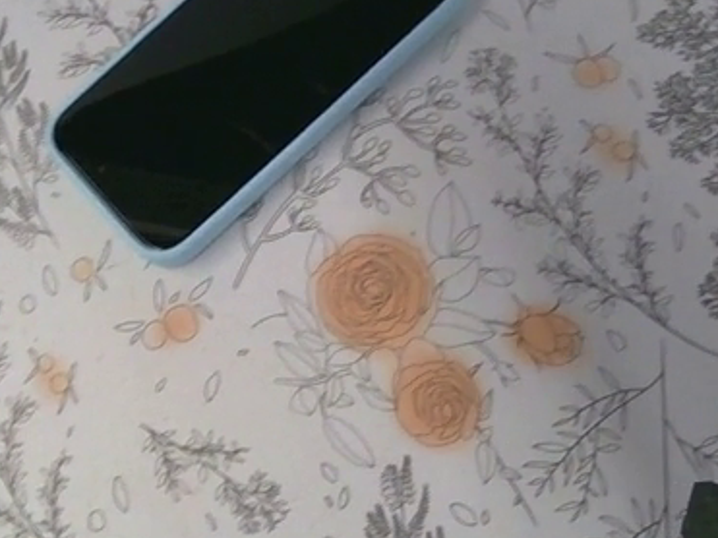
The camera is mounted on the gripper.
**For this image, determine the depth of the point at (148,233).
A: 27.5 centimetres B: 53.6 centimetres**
A

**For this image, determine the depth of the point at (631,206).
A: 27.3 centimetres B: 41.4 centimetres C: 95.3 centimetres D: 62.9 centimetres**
A

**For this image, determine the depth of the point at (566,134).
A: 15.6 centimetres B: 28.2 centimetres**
B

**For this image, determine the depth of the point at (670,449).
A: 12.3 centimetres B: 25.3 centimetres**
B

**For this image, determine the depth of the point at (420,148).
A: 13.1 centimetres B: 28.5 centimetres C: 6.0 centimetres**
B

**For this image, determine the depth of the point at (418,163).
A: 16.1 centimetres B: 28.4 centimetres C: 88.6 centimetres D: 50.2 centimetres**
B

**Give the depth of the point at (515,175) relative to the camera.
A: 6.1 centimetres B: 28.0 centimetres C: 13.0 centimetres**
B

